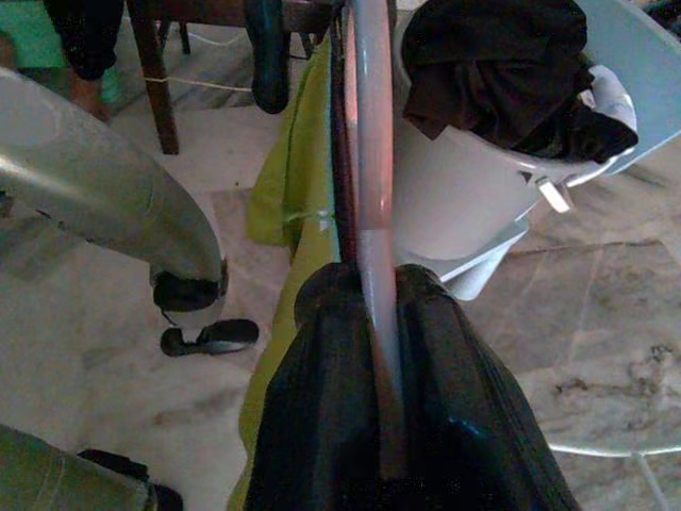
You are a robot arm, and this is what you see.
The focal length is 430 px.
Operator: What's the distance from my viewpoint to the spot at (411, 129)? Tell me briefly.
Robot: About 54.8 centimetres from the camera.
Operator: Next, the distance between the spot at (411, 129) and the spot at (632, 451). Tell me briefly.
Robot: Approximately 72.3 centimetres.
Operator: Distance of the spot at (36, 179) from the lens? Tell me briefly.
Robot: 31.2 centimetres, roughly.
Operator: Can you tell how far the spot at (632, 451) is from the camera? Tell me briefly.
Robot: Roughly 77.9 centimetres.
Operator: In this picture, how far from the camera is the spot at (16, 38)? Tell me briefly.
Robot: Roughly 104.7 centimetres from the viewpoint.
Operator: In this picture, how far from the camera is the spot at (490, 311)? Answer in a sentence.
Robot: Its depth is about 102.1 centimetres.
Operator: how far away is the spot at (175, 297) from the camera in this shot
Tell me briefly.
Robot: Maybe 54.1 centimetres.
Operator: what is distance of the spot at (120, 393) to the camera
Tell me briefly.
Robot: Roughly 80.5 centimetres.
